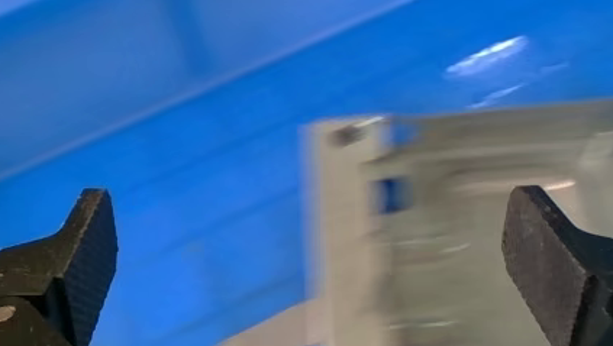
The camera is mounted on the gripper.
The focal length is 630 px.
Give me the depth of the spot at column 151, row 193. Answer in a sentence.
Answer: Along the camera's viewing axis, the spot at column 151, row 193 is 26.5 centimeters out.
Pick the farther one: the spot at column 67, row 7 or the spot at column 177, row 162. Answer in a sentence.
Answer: Of the spot at column 67, row 7 and the spot at column 177, row 162, the camera is farther from the spot at column 177, row 162.
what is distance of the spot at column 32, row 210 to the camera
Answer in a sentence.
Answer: The spot at column 32, row 210 is at a depth of 26.5 centimeters.
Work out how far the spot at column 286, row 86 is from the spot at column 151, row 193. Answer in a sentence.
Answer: From the spot at column 286, row 86 to the spot at column 151, row 193 it is 7.8 centimeters.
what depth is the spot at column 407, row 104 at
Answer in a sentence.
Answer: The camera sees the spot at column 407, row 104 at a depth of 27.7 centimeters.
